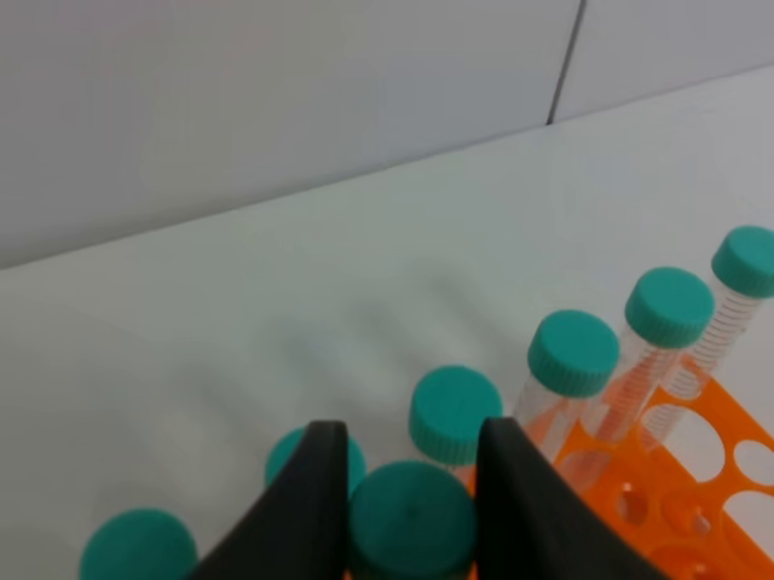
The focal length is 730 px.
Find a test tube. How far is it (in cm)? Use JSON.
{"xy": [413, 521], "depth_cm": 11.1}
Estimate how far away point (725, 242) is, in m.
0.224
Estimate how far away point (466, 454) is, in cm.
16.9
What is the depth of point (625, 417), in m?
0.253
